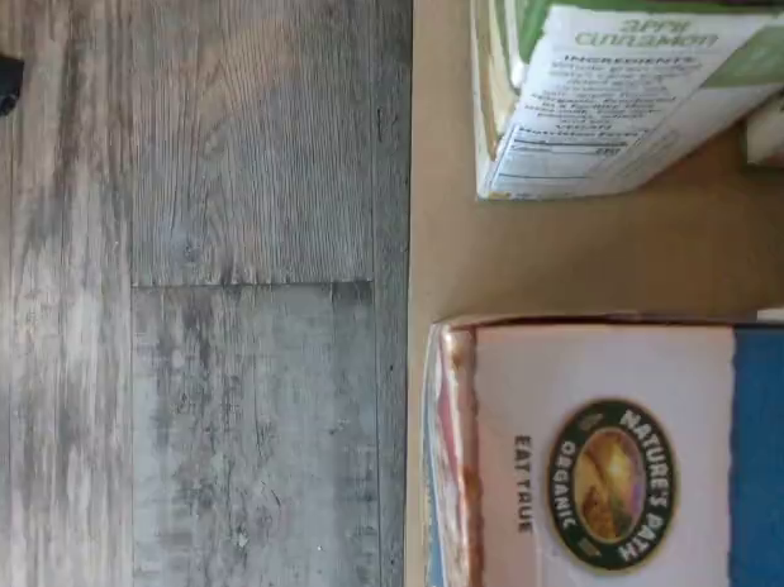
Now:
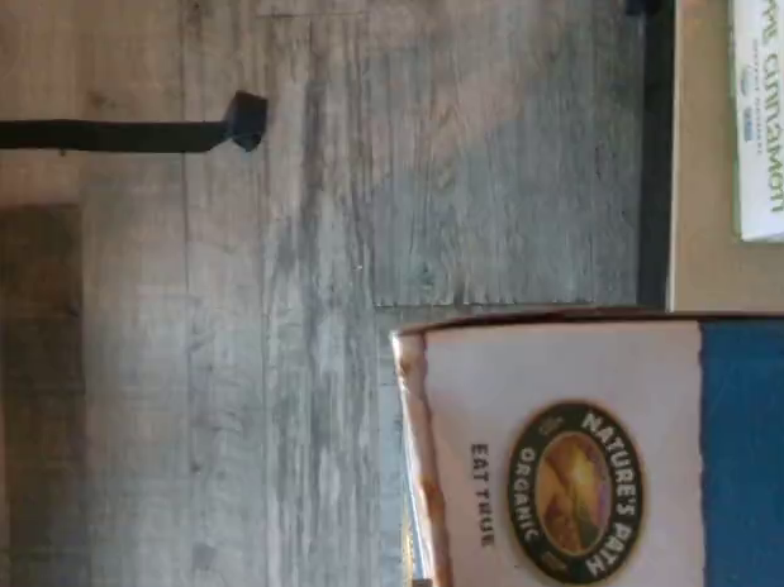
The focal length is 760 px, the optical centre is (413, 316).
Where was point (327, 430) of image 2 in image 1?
[77, 427]
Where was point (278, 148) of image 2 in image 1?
[32, 112]
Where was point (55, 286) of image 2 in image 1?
out of view
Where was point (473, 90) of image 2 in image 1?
[243, 46]
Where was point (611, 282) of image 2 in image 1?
[392, 258]
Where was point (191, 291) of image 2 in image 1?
out of view
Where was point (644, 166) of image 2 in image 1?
hidden
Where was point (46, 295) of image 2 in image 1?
out of view
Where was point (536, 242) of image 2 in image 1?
[312, 214]
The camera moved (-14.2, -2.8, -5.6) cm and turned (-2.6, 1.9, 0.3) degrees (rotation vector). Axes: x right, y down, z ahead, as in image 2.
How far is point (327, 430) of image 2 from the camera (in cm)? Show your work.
Same point in image 1: (77, 427)
Lens distortion: small
With the camera's turn undone = (77, 427) rotated by (2.6, -1.9, -0.3) degrees = (49, 395)
Parallax in x = 49 - 327 = -278 px
Pixels from centre = 49 - 413 = -364 px
Depth = (focal length · move right - pixels from centre · move ahead) / parallax = (760 · (-14.2) - (-364) · (-5.6)) / (-278) = (-10792 - 2038.4) / (-278) = -12830.4 / (-278) = 46.2 cm
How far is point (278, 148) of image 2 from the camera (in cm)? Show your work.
Same point in image 1: (32, 112)
Lens distortion: small
With the camera's turn undone = (32, 112) rotated by (2.6, -1.9, -0.3) degrees = (-7, 73)
Parallax in x = -7 - 278 = -285 px
Pixels from centre = -7 - 413 = -420 px
Depth = (focal length · move right - pixels from centre · move ahead) / parallax = (760 · (-14.2) - (-420) · (-5.6)) / (-285) = (-10792 - 2352) / (-285) = -13144 / (-285) = 46.1 cm
